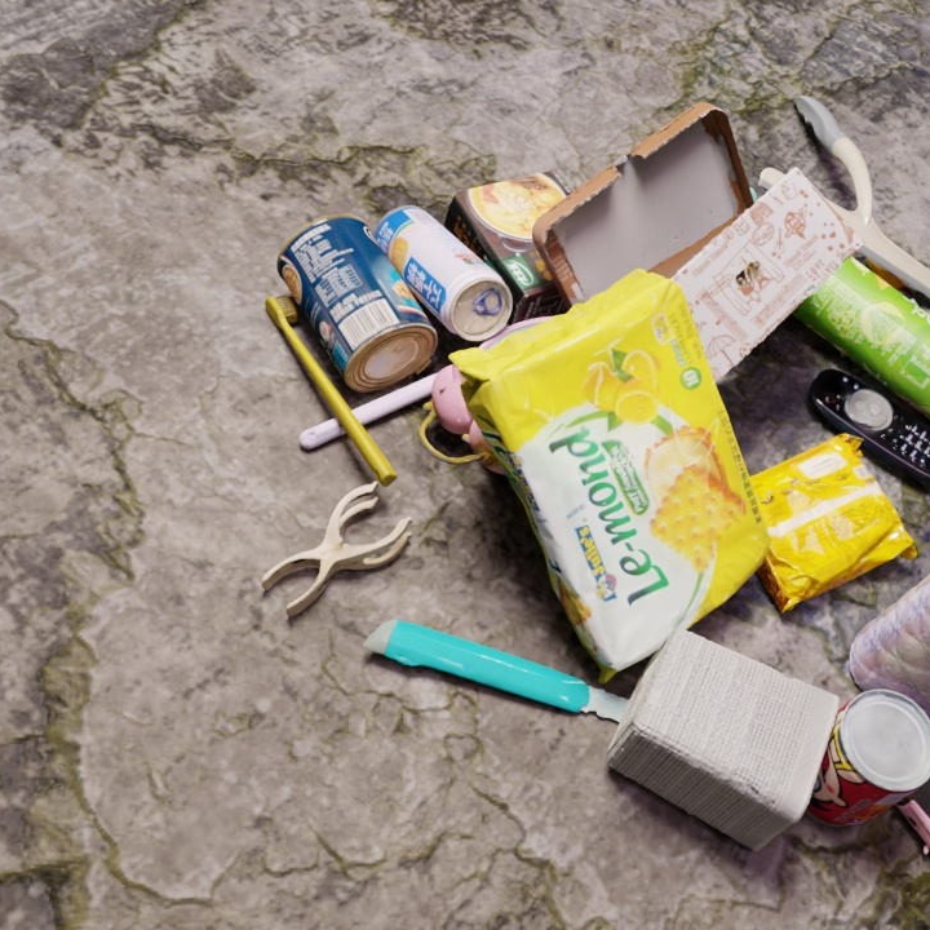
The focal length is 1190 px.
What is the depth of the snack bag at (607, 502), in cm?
78.2
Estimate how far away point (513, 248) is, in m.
0.923
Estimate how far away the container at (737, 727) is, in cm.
75.0
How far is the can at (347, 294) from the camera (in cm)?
86.2
